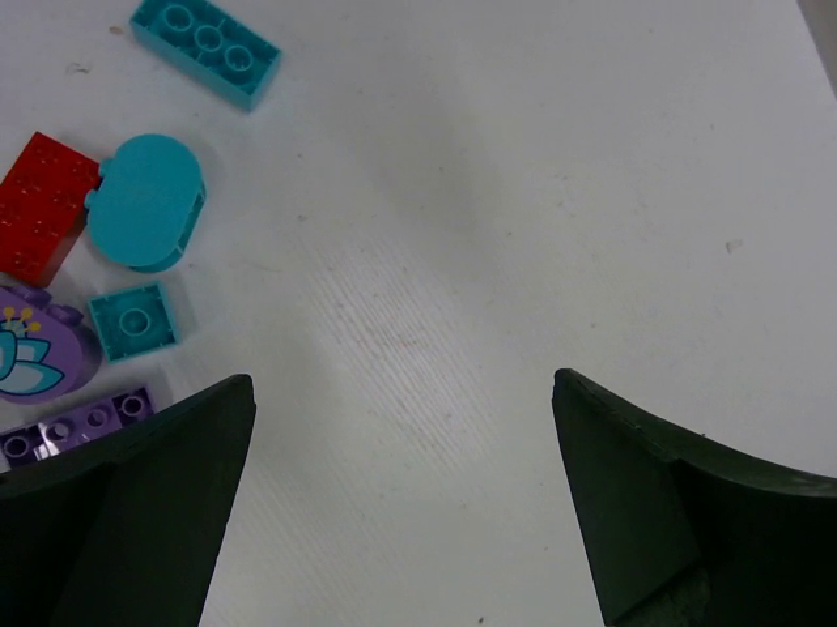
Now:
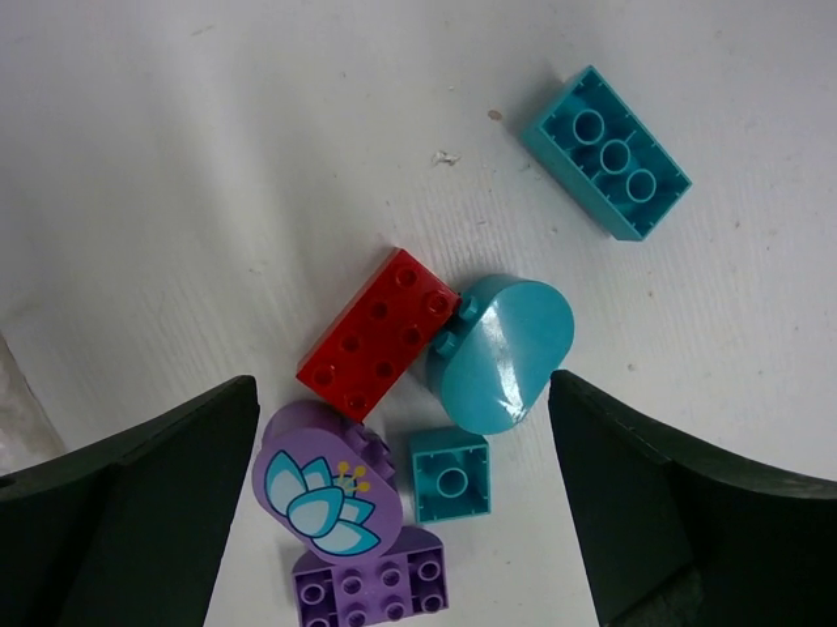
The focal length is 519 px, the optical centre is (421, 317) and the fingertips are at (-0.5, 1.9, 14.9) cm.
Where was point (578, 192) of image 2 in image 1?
[194, 73]
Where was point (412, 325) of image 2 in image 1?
[60, 191]
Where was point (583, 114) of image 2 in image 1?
[171, 8]
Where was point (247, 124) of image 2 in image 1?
out of view
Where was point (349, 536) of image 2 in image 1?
[31, 375]
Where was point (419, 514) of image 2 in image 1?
[107, 353]
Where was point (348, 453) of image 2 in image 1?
[14, 300]
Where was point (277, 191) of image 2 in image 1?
out of view
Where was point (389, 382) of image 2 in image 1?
[52, 242]
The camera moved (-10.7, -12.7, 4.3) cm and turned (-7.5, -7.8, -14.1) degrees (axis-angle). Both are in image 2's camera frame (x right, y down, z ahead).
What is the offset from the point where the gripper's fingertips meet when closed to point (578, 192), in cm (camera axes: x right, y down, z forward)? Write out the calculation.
In image 1: (194, 73)
Lens distortion: small
Corrected for the turn = (194, 73) rotated by (7.5, 7.8, 14.1) degrees = (335, -45)
Disparity in x = 335 − 578 = -243 px
Pixels from centre = 335 − 421 = -86 px
Depth = (focal length × move right − pixels from centre × move ahead) ÷ disparity = (519 × (-10.7) − (-86) × 4.3) ÷ (-243) = (-5553.3 − (-369.8)) ÷ (-243) = -5183.5 ÷ (-243) = 21.3 cm
Right of the camera = (x − centre x) × depth ÷ focal length = (578 − 421) × 21.3 ÷ 519 = 6.4 cm
Down from the camera = (y − centre y) × depth ÷ focal length = (192 − 317) × 21.3 ÷ 519 = -5.1 cm
From the fingertips = (right, down, depth) − fingertips = (6.4, -5.1, 21.3) − (-0.5, 1.9, 14.9) = (6.9, -7.0, 6.4) cm
Between the fingers? no
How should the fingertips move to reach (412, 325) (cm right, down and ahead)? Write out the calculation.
In image 1: (60, 191)
Lens distortion: small
Corrected for the turn = (60, 191) rotated by (7.5, 7.8, 14.1) degrees = (188, 55)
Disparity in y = 55 − 325 = -270 px
Pixels from centre = 55 − 317 = -262 px
Depth = (focal length × move down − pixels from centre × move ahead) ÷ disparity = (519 × (-12.7) − (-262) × 4.3) ÷ (-270) = (-6591.3 − (-1126.6)) ÷ (-270) = -5464.7 ÷ (-270) = 20.2 cm
Right of the camera = (x − centre x) × depth ÷ focal length = (412 − 421) × 20.2 ÷ 519 = -0.4 cm
Down from the camera = (y − centre y) × depth ÷ focal length = (325 − 317) × 20.2 ÷ 519 = 0.3 cm
From the fingertips = (right, down, depth) − fingertips = (-0.4, 0.3, 20.2) − (-0.5, 1.9, 14.9) = (0.1, -1.6, 5.3) cm
Between the fingers? no
